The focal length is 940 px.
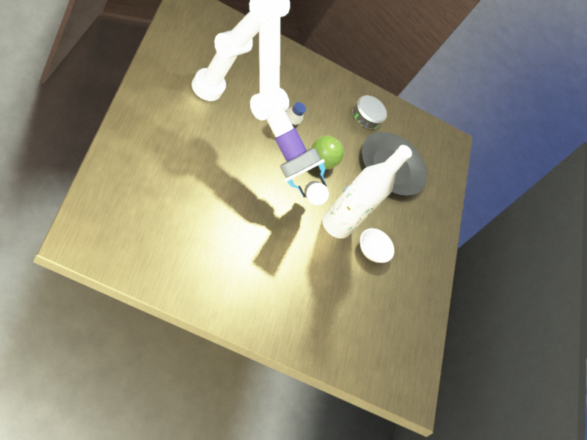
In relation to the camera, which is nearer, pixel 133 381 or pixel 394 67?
pixel 133 381

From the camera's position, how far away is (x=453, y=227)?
2.307 meters

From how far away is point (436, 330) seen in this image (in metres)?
2.113

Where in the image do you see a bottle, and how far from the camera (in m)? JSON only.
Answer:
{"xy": [316, 192], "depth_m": 1.963}

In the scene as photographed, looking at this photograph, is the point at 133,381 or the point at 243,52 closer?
the point at 243,52

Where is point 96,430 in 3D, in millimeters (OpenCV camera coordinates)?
(-494, 527, 2345)

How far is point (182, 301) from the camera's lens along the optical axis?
73.21 inches

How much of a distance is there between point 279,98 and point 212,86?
0.720 ft

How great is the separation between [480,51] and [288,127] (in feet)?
6.910

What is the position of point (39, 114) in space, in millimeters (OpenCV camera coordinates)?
(-749, -312, 2756)

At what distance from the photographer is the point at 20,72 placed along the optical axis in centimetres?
280.2

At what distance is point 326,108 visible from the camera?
232.5 cm

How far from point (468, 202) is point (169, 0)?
4.997 ft

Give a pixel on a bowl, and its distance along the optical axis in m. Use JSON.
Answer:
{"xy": [376, 246], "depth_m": 2.159}

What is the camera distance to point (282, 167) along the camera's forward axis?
6.587ft

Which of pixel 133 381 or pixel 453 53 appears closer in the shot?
pixel 133 381

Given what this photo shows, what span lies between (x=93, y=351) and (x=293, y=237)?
0.716 m

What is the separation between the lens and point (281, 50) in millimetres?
2359

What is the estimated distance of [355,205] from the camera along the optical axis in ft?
6.650
